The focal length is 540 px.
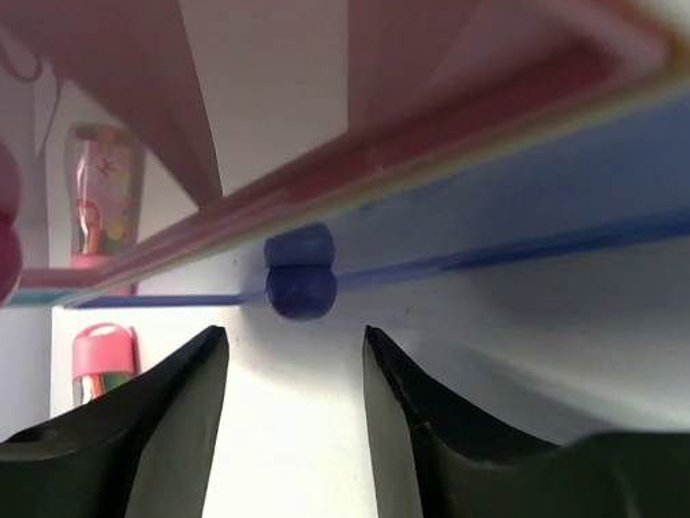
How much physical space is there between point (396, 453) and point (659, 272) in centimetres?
6.4

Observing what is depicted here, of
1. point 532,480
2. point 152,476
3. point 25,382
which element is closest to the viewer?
point 532,480

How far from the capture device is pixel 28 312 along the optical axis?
0.738 meters

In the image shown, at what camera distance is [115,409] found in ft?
0.278

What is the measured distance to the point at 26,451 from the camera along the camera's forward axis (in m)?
0.060

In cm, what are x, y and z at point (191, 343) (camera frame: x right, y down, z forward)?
(-3.6, 2.0, 12.5)

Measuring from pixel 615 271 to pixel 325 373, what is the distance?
112mm

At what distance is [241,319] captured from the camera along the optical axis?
0.835ft

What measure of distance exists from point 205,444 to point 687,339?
0.104 m

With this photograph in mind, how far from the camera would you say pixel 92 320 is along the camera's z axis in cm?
50.4

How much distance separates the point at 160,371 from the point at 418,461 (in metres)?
0.056

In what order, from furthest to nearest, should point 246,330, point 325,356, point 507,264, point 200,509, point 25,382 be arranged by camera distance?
1. point 25,382
2. point 246,330
3. point 325,356
4. point 507,264
5. point 200,509

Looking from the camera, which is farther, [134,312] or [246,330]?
[134,312]

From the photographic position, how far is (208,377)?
0.401ft

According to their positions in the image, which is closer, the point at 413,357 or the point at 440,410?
the point at 440,410

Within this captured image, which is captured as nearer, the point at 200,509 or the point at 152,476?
the point at 152,476

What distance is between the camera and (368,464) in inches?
6.97

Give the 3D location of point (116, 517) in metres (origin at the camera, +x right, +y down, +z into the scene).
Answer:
(-0.030, 0.034, 0.067)

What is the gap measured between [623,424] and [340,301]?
0.333 feet

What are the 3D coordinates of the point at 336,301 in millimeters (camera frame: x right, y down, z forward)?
(-3, 15, 194)

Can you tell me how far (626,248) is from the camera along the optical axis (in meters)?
0.115

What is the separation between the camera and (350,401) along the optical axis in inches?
7.35

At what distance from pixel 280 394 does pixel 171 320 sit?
138 mm
